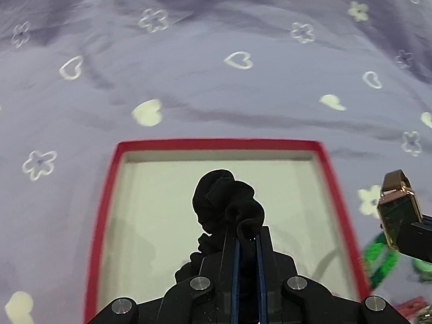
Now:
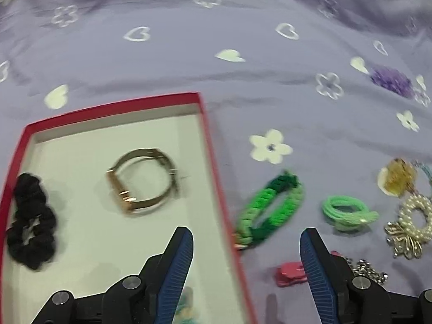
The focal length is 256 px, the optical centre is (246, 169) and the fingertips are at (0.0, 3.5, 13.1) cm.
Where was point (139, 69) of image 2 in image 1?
[246, 101]
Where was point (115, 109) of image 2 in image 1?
[234, 145]
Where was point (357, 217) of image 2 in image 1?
out of view
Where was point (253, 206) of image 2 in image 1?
[369, 259]
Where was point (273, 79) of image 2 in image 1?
[371, 134]
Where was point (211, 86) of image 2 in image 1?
[321, 133]
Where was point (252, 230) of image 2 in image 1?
[371, 279]
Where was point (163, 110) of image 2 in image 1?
[281, 153]
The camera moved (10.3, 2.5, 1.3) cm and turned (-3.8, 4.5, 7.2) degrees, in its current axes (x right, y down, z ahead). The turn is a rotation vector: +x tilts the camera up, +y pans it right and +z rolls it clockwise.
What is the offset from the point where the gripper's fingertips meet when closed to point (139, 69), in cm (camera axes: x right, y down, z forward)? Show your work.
Same point in image 1: (246, 101)
Lens distortion: too large to triangulate
Depth by eye ≈ 29.1 cm
Right of the camera ≈ -13.8 cm
Down from the camera ≈ -12.8 cm
From the fingertips = (right, down, depth) − fingertips = (-13.8, -12.8, 29.1) − (0.0, 3.5, 13.1) = (-13.8, -16.3, 16.0) cm
Between the fingers? no
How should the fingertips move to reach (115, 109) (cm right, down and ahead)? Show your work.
Same point in image 1: (234, 145)
Lens distortion: too large to triangulate
Depth by eye ≈ 24.4 cm
Right of the camera ≈ -14.0 cm
Down from the camera ≈ -6.4 cm
From the fingertips = (right, down, depth) − fingertips = (-14.0, -6.4, 24.4) − (0.0, 3.5, 13.1) = (-14.0, -9.9, 11.3) cm
Between the fingers? no
